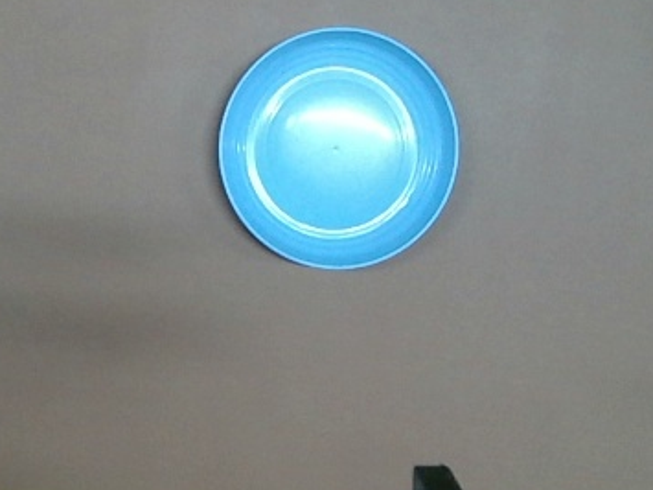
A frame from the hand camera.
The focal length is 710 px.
**Question:** Width of the blue plate located at (341, 140) please. Use cm. No need to be exact. Tell me briefly.
**Answer:** Around 20 centimeters, I'd say.

**Question:** What's the depth of the blue plate located at (341, 140) in this frame? Use cm. No need to be exact. Tell me briefly.
**Answer:** Depth: 60 centimeters.

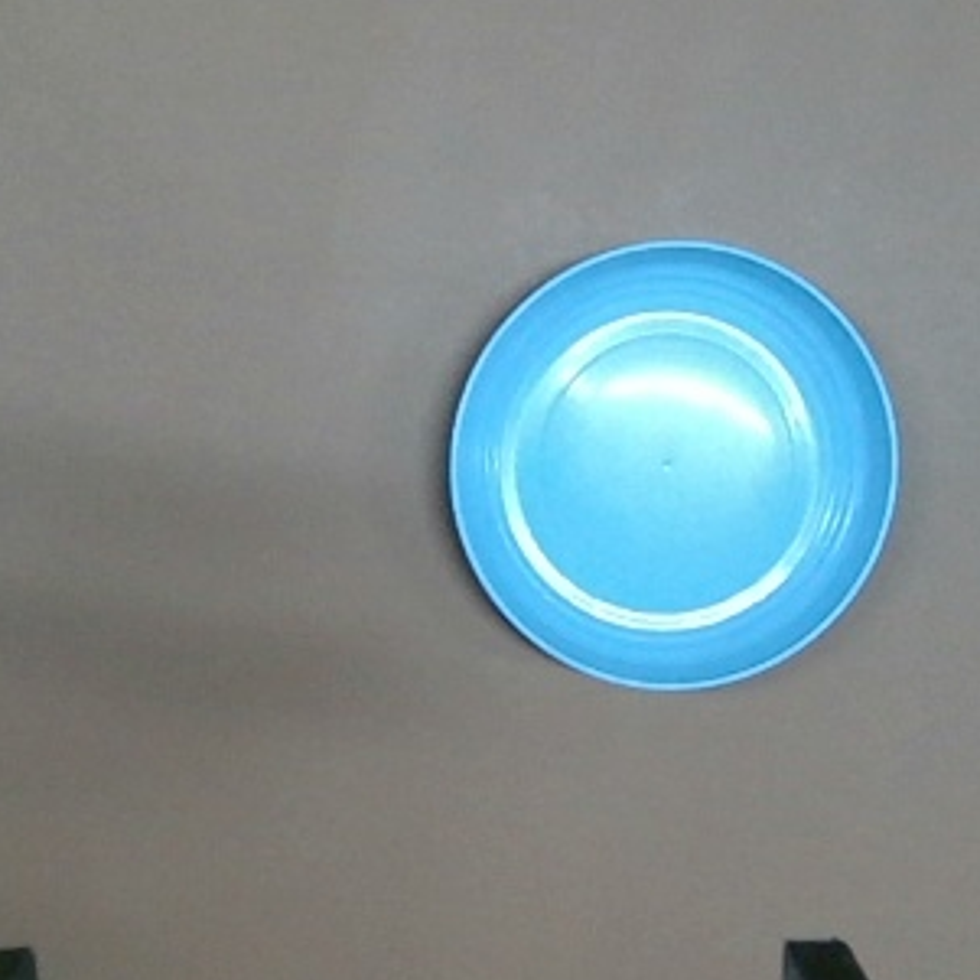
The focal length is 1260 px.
**Question:** What's the depth of the blue plate located at (675, 418) in this frame? Use cm. No need to be exact. Tell me briefly.
**Answer:** Depth: 57 centimeters.

